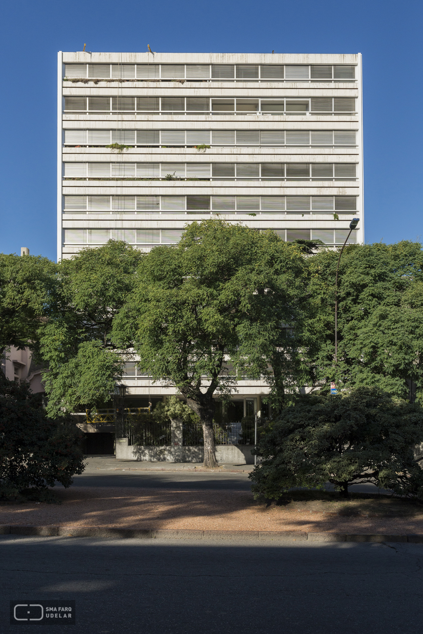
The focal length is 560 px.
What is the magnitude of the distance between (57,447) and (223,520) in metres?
4.00

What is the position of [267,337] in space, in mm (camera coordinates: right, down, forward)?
(2193, 796, 21812)

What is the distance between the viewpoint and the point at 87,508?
11.0 metres

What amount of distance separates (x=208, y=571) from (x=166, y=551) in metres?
1.35

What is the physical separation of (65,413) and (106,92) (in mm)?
31596

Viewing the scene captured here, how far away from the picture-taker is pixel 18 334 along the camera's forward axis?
27.8 m

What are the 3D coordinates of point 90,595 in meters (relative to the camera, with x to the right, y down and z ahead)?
(-1.25, 2.88, 5.75)

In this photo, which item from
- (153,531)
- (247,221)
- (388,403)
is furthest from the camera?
(247,221)

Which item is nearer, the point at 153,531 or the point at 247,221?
the point at 153,531

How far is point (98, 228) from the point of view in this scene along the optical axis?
45.9 m

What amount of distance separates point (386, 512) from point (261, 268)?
43.2 ft

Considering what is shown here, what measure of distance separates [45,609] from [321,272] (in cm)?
2579

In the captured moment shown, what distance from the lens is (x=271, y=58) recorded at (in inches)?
1917

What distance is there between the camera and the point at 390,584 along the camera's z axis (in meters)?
6.49

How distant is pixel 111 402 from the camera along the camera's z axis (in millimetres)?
39688

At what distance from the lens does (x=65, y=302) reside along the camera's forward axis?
2723 centimetres

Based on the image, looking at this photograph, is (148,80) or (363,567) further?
(148,80)

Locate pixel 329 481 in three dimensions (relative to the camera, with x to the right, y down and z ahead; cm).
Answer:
(245, 340, 1153)

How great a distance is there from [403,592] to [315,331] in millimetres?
21806

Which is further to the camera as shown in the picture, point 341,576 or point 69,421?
point 69,421

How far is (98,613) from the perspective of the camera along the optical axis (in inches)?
204

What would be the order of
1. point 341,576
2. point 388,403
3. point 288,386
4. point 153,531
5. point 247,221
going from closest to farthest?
1. point 341,576
2. point 153,531
3. point 388,403
4. point 288,386
5. point 247,221

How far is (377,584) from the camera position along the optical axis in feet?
21.3
